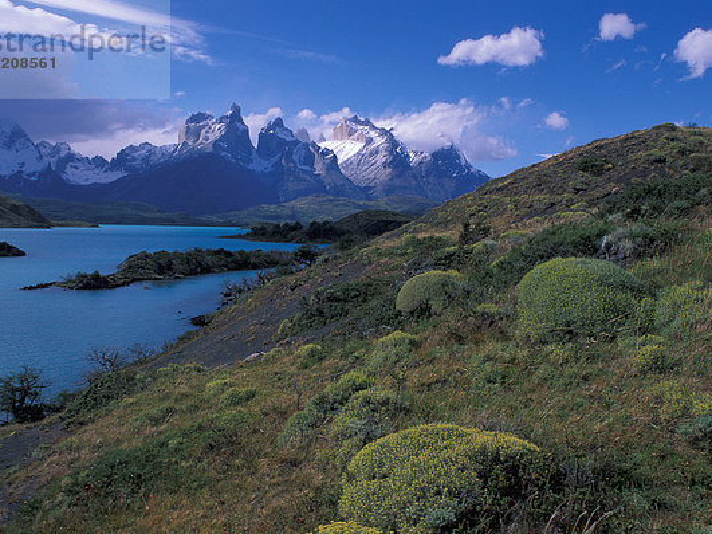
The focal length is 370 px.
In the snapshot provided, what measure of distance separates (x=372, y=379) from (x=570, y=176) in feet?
108

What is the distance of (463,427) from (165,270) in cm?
7419

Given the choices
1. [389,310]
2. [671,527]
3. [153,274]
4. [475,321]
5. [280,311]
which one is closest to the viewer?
[671,527]

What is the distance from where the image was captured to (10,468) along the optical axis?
8.88 meters

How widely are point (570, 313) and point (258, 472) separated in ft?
18.3

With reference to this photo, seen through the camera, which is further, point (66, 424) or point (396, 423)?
point (66, 424)

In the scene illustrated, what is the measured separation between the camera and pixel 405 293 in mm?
10893

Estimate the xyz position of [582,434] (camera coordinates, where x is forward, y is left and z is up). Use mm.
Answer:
(3963, -2516, -1853)

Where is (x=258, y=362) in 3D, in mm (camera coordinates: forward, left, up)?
(12759, 3345, -3311)

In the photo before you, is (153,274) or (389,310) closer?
(389,310)

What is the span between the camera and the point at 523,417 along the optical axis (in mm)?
4350

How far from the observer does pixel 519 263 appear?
9.69 meters

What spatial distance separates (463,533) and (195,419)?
6.83 meters

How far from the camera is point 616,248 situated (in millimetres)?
8713

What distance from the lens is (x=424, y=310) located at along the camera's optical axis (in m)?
10.2

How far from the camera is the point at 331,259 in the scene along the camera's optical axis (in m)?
29.9

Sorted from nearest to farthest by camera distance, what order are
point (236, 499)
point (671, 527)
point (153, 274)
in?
point (671, 527), point (236, 499), point (153, 274)

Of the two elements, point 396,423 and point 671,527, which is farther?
point 396,423

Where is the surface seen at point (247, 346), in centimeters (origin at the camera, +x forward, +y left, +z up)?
(1810, 526, -391)

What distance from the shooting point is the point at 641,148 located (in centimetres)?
3264

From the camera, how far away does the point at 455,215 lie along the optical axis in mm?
35269

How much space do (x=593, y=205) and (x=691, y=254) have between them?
17863 millimetres

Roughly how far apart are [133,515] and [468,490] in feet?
15.2
